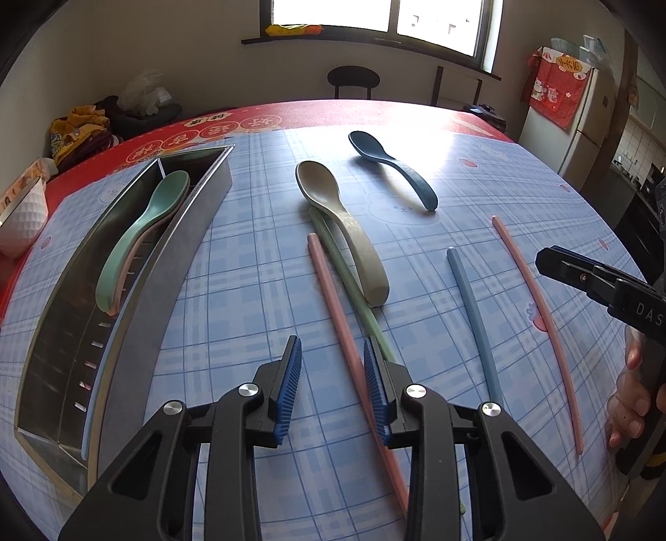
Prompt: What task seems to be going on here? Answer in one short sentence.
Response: Utensils seem to be getting sorted into a metal tray with hand-held grippers.

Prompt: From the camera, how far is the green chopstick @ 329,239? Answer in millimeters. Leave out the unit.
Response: 176

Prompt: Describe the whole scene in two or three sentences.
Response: A table with a blue checked cover and a red festive cloth at its edges holds spoons, several thin coloured sticks and a metal tray. One black gripper reaches in from the bottom, and a hand holds another at the right. Behind the table are a window, dark chairs and a fridge with a red cloth hanging on it.

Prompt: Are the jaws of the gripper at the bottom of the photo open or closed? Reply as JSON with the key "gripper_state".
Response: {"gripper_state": "open"}

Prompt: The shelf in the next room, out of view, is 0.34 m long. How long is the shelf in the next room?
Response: 0.34 m

